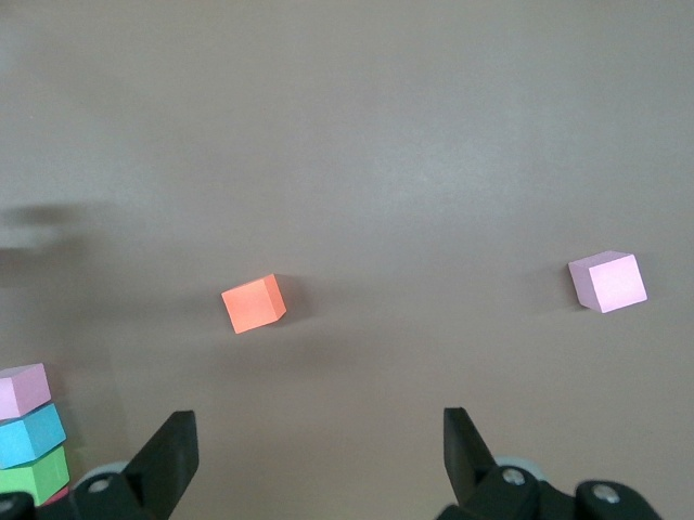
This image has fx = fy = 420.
Query: what depth is the orange cube at <254, 302> at
Tell me briefly.
Result: Roughly 56.0 centimetres from the viewpoint.
Query: How far off is the column at <26, 428> from whoever took this picture? Answer in a sentence.
Result: Its depth is about 60.3 centimetres.
Query: Work out how far the orange cube at <254, 302> is from the column at <26, 428>. Answer in a sentence.
Result: I get 39.2 centimetres.
Query: Quick one: depth of the spot at <240, 350>? Tell me briefly.
Result: Maybe 63.0 centimetres.
Query: Give me the range from the camera to the lone pink cube at <606, 282>. Answer in a sentence.
Result: That's 52.7 centimetres.
Query: If I'm looking through this camera, how far away is the spot at <542, 278>? Tell me briefly.
Result: Approximately 59.1 centimetres.
Query: What's the range from the camera to the spot at <585, 131>? Tell me briefly.
Result: Estimated at 56.7 centimetres.
